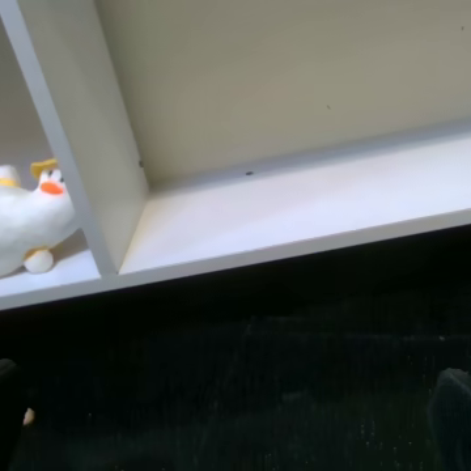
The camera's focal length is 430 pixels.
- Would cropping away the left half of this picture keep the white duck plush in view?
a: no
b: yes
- a
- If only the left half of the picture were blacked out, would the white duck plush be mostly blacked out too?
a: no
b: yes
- b
